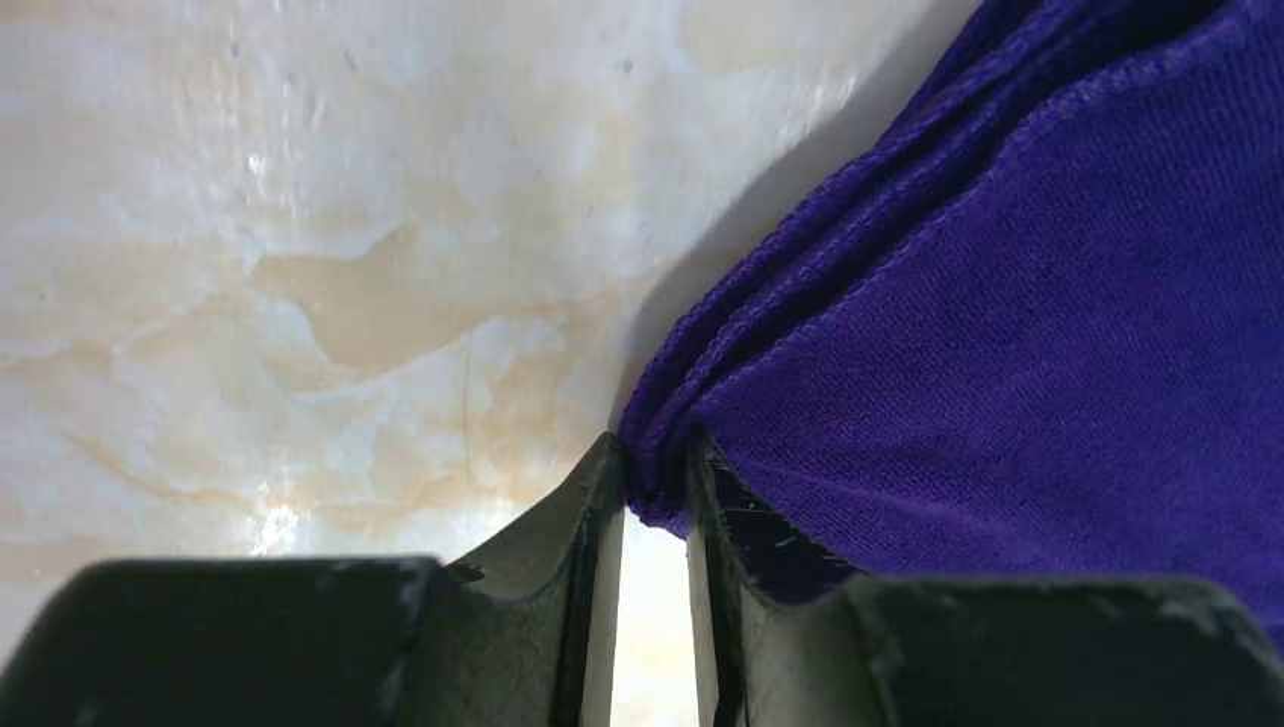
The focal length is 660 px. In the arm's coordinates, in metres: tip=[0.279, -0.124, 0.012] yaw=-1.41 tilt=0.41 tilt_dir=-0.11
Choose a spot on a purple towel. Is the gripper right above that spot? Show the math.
Purple towel: at (974, 370)
Spot straight below the gripper: (652, 448)
Offset right in the picture ≈ 0.073 m
Offset up in the picture ≈ 0.018 m
Picture right, in the arm's axes = (cos(yaw), sin(yaw)) = (cos(-1.41), sin(-1.41)) = (0.160, -0.987)
Picture up, in the arm's axes = (-sin(yaw), cos(yaw)) = (0.987, 0.160)
Move = offset right · picture right + offset up · picture up = 0.073 · (0.160, -0.987) + 0.018 · (0.987, 0.160) = (0.029, -0.069) m
Target = tip + move = (0.279, -0.124) + (0.029, -0.069) = (0.308, -0.193) m
Distance to move = √(0.029² + (-0.069)²) = 0.075 m
Lined up (within 0.02 m)? 0.075 ≥ 0.02, so no
